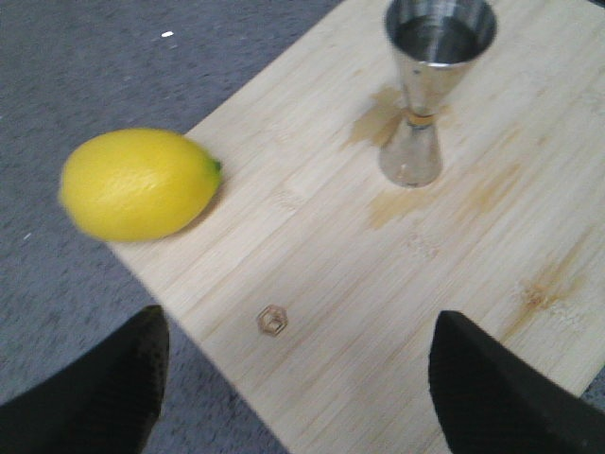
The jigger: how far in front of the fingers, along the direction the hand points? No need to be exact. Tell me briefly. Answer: Approx. 0.12 m.
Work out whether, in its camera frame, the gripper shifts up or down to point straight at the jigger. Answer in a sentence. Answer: Head up to aim at the jigger.
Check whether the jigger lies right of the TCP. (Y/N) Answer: Y
